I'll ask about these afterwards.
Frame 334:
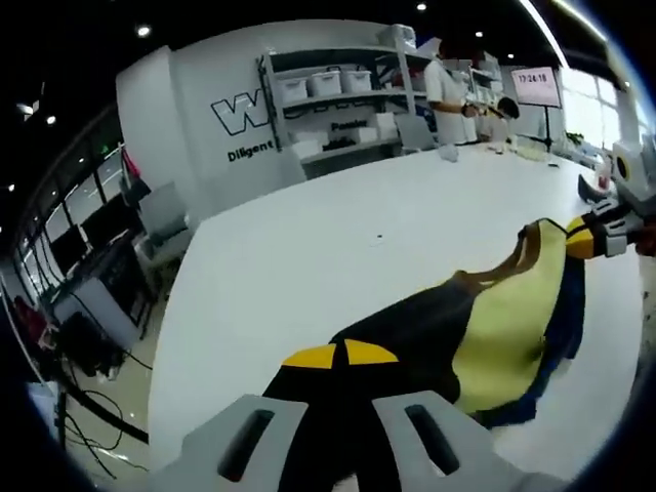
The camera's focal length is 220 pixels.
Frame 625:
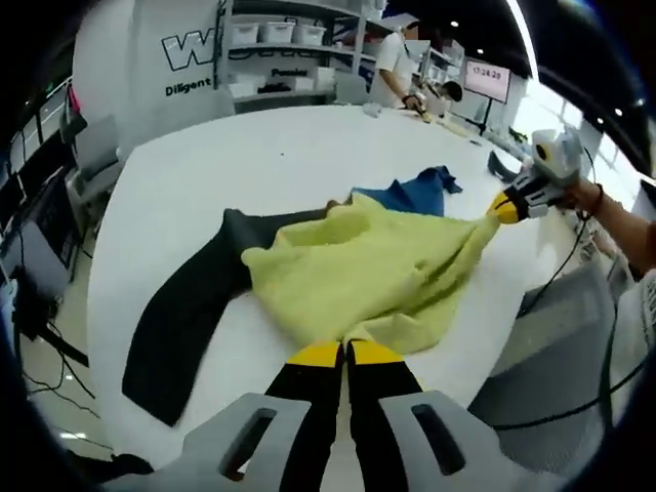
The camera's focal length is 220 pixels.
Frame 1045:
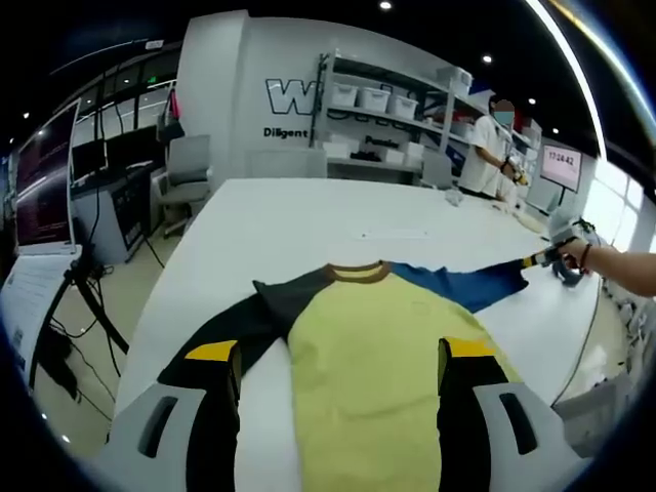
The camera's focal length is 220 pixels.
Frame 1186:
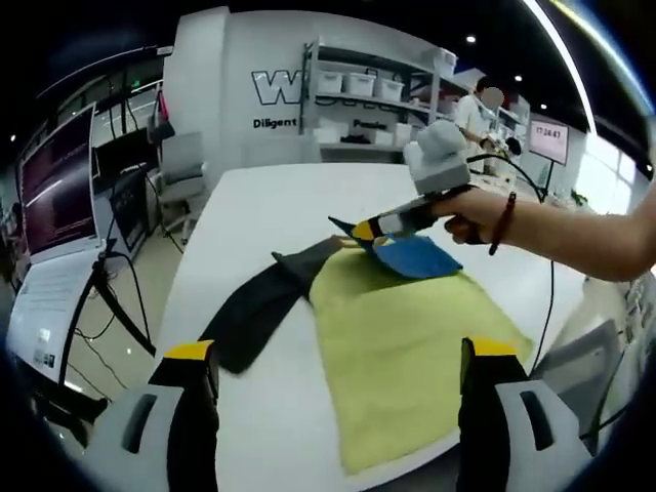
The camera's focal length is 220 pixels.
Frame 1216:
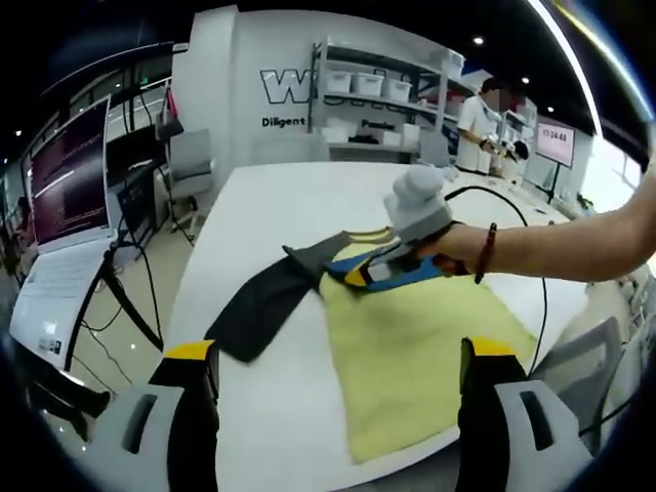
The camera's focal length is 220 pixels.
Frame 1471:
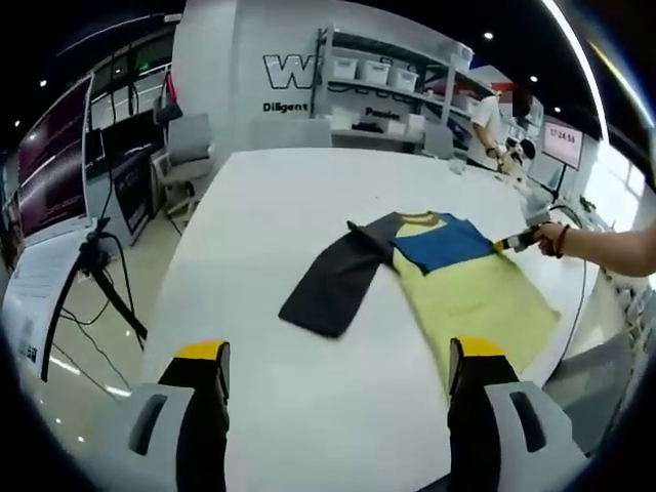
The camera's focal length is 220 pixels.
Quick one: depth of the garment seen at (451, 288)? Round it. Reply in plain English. The garment seen at (451, 288) sits about 13 inches away.
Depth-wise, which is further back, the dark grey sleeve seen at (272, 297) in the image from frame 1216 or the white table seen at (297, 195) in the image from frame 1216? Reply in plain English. The white table, it's more distant.
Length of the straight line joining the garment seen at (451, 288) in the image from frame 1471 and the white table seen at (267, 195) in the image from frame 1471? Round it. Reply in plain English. It's about 19 inches.
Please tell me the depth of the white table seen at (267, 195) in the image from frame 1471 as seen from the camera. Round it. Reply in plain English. 21 inches from the camera.
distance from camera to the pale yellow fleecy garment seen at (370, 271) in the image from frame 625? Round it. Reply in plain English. That's 8 inches.
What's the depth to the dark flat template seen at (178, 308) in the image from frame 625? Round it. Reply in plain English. I'd say 8 inches.
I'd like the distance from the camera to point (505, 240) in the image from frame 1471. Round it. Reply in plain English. Close to 15 inches.
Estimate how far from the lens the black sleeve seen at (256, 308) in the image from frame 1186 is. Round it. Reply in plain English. It's 12 inches away.
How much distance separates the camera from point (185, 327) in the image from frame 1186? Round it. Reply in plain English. Roughly 10 inches from the viewpoint.
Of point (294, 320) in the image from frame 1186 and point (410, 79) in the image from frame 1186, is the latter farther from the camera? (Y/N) Y
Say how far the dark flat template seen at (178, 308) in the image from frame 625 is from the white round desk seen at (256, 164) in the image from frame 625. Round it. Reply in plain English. Approximately 14 inches.
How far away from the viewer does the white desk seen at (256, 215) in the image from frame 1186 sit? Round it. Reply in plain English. It's about 23 inches away.
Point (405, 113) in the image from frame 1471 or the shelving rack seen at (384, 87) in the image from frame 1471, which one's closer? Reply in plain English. The nearer one is the shelving rack seen at (384, 87) in the image from frame 1471.
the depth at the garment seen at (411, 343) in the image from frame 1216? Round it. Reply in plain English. About 11 inches.
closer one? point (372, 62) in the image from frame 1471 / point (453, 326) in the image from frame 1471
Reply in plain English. Point (453, 326) in the image from frame 1471 is closest.
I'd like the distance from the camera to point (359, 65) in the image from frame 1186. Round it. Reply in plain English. The camera is 83 inches from point (359, 65) in the image from frame 1186.
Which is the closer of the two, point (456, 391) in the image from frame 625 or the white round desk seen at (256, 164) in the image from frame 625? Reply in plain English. Point (456, 391) in the image from frame 625 is in front.
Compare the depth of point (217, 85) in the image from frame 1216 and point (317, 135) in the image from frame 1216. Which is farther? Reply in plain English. Point (217, 85) in the image from frame 1216 lies farther out.
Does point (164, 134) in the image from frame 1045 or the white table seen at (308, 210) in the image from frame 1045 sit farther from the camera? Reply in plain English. I think point (164, 134) in the image from frame 1045.
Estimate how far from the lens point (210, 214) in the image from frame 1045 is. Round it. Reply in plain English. The camera is 23 inches from point (210, 214) in the image from frame 1045.
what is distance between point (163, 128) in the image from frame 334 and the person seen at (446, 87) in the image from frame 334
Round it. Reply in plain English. I get 99 inches.
